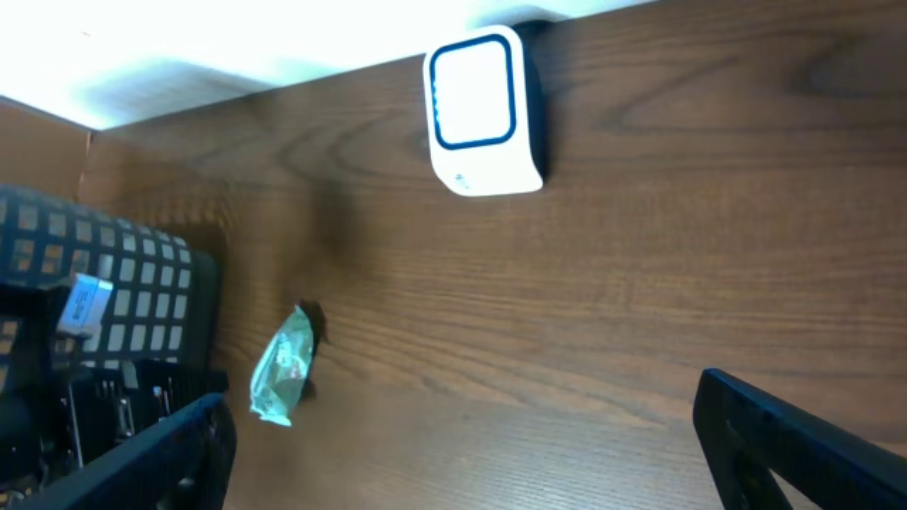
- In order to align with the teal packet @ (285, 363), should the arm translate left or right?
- left
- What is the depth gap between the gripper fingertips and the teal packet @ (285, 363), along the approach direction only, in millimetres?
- 309 mm
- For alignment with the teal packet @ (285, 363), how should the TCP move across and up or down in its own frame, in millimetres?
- left by 170 mm and down by 228 mm
